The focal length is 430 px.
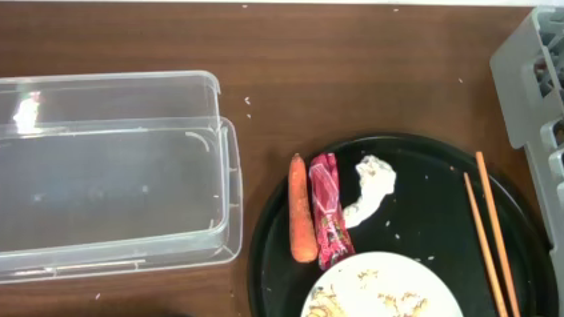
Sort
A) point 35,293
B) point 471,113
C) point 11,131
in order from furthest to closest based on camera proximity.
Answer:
point 471,113 → point 11,131 → point 35,293

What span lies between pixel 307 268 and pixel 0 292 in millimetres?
330

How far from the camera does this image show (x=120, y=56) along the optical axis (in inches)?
24.47

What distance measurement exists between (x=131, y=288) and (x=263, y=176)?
199mm

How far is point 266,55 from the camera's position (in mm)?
637

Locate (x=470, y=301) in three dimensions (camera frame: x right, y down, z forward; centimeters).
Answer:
(22.3, 17.0, 48.6)

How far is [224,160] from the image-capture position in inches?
19.65

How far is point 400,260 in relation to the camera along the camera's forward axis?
1.594 ft

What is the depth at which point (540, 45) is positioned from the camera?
54.4 cm

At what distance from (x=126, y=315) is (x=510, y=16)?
720mm

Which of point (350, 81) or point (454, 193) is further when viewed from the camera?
point (350, 81)

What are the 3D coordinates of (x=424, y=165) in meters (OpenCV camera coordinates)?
(0.189, 0.010, 0.563)

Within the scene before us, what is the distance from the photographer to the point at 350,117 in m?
0.597

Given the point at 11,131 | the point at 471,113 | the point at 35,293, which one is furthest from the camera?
the point at 471,113

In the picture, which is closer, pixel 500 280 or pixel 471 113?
pixel 500 280

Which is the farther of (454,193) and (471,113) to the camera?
(471,113)

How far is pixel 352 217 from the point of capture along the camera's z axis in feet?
1.698

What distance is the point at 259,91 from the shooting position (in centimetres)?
60.9

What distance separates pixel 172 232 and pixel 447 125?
395 millimetres

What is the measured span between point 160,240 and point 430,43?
1.637ft

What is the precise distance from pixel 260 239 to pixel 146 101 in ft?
0.695

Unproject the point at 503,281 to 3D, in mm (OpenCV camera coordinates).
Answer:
(270, 150, 499)

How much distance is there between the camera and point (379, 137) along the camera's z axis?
0.557 m
